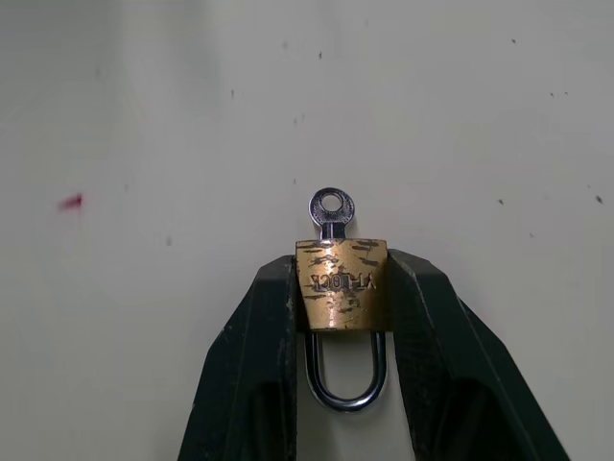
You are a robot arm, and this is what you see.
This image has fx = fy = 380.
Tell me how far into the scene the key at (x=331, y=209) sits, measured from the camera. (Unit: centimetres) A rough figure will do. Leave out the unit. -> 11
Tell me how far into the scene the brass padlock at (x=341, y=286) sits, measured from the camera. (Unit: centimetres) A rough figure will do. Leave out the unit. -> 9
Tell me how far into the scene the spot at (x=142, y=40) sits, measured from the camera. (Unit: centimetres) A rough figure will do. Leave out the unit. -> 13
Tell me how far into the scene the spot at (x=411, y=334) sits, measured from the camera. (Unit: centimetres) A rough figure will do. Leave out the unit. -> 8
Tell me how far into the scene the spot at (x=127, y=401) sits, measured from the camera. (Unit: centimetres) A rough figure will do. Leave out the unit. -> 9
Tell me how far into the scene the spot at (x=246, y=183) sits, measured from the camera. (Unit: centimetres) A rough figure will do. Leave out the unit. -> 12
